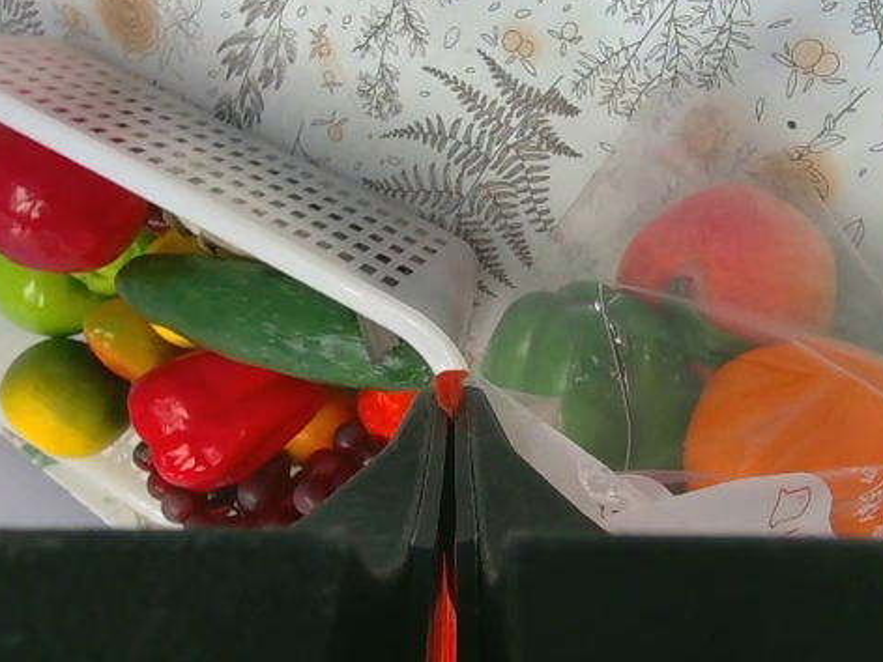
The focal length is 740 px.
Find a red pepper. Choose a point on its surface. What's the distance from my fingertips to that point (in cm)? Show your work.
Where the fingertips would meet: pixel (453, 407), depth ≈ 14.9 cm
Red pepper: pixel (212, 417), depth ≈ 35.3 cm
Forward = object depth - fingertip depth = 35.3 - 14.9 = 20.4 cm
Right of the fingertips ≈ -11.8 cm
Down from the fingertips ≈ 3.1 cm
Distance = √(forward² + right² + down²) = √(20.4² + (-11.8)² + 3.1²) = 23.8 cm
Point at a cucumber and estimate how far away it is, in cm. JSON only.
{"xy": [238, 309], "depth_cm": 29.8}
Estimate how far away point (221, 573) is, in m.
0.033
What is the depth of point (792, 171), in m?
0.277
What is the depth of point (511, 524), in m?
0.081
